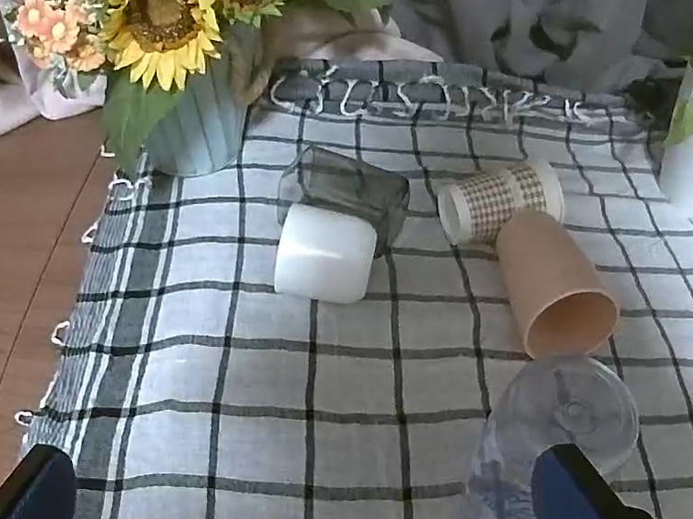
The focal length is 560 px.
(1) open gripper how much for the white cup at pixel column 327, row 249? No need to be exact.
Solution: To fit around the white cup at pixel column 327, row 249, the fingers should spread 6 cm.
